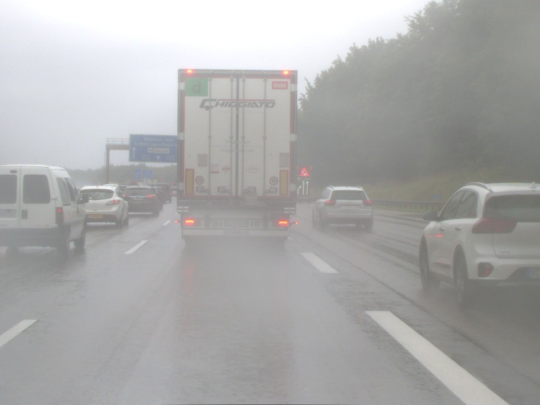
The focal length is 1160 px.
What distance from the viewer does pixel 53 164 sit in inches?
903

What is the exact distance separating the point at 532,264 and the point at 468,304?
819mm

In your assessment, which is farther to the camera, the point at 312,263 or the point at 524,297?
the point at 312,263

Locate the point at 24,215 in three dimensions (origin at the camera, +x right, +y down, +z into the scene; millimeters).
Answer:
(-4850, 249, 22741)

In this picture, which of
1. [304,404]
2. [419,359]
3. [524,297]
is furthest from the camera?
[304,404]

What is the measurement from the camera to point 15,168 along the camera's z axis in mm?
22998

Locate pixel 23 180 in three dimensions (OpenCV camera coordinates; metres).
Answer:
(-4.90, -0.43, 22.94)

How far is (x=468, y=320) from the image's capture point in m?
12.6

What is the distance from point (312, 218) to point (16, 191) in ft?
20.7

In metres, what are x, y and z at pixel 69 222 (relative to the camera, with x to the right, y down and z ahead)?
(-3.97, 0.39, 22.83)

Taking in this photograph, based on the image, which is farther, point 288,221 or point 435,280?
point 288,221

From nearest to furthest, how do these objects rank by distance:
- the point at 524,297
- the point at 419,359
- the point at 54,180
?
1. the point at 419,359
2. the point at 524,297
3. the point at 54,180

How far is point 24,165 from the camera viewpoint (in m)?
23.0

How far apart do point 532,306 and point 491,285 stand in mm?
477

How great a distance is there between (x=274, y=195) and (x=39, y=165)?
16.6ft

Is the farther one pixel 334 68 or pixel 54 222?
pixel 334 68

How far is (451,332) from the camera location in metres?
12.6

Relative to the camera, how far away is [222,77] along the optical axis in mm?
24898

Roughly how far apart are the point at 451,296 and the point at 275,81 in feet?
41.9

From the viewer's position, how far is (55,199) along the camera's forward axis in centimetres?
2297

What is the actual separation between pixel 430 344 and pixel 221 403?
14067 millimetres

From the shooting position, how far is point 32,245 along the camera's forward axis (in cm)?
2343

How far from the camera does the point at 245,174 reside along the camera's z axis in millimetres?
24909
